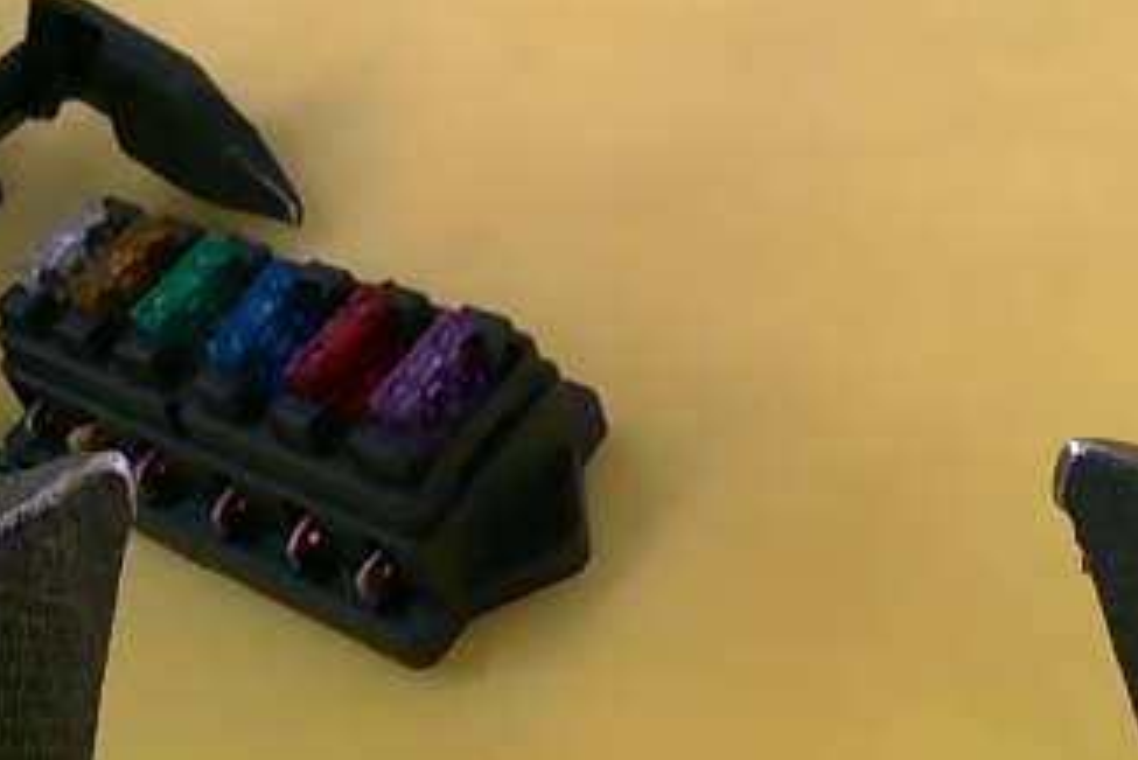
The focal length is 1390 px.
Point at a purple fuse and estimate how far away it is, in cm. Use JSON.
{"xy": [439, 383], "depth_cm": 18.0}
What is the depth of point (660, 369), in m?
0.217
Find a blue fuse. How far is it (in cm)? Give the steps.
Position in the image: (288, 302)
Edges: (233, 380), (310, 271)
Size in the image = √((310 - 233)² + (380 - 271)²) = 133 px
True size ≈ 2.0 cm
Depth = focal length · true size / size in the image = 1390 · 2.0 / 133 = 20.9 cm
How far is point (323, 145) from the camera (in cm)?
28.0
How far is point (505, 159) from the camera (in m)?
0.264
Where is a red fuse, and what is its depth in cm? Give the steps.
Position in the image: (358, 344)
Edges: (312, 401), (395, 311)
Size in the image = √((395 - 312)² + (401 - 311)²) = 122 px
True size ≈ 1.8 cm
Depth = focal length · true size / size in the image = 1390 · 1.8 / 122 = 20.5 cm
